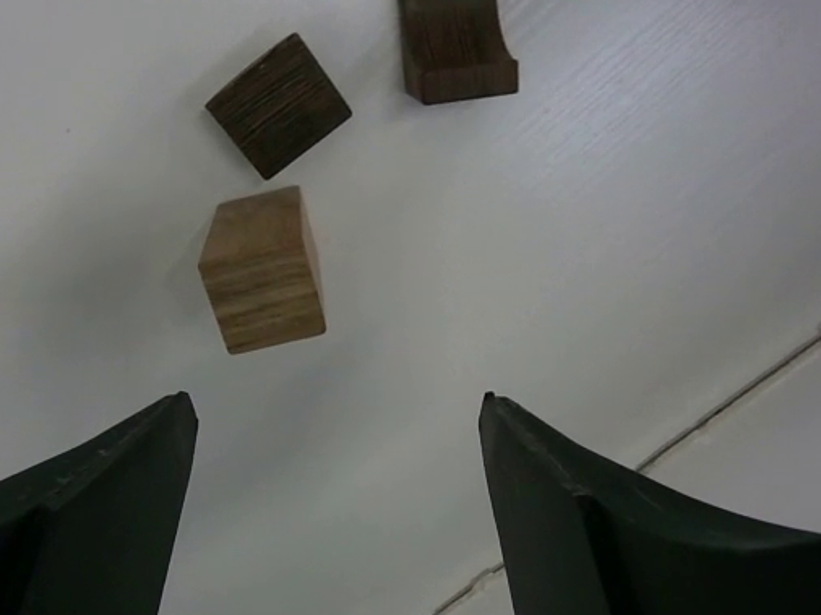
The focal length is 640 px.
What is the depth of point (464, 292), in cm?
24.7
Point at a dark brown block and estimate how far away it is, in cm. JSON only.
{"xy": [283, 104], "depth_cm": 19.4}
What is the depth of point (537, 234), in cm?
24.0
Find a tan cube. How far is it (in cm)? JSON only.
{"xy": [257, 266], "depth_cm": 17.3}
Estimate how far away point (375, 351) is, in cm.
25.4
